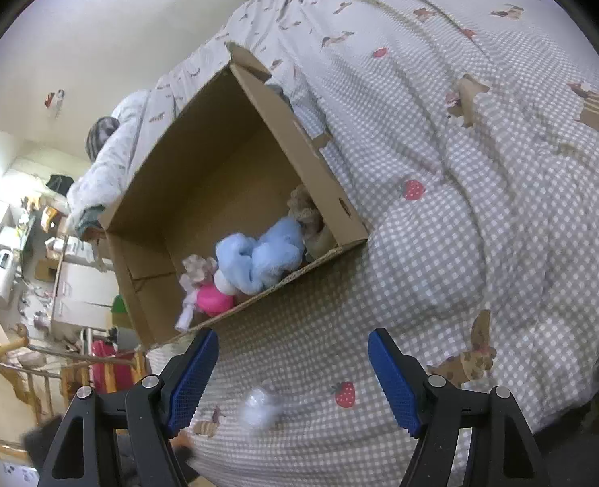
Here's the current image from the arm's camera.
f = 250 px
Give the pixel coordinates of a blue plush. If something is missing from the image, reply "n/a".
[265, 254]
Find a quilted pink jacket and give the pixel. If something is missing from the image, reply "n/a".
n/a
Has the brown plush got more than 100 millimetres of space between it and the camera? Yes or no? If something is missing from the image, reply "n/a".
Yes
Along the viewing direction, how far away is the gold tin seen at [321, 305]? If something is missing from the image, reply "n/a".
n/a
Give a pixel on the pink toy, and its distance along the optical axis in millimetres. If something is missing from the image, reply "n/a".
[213, 301], 268 millimetres
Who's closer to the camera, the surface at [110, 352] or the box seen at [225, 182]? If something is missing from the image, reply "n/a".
Going with the box seen at [225, 182].
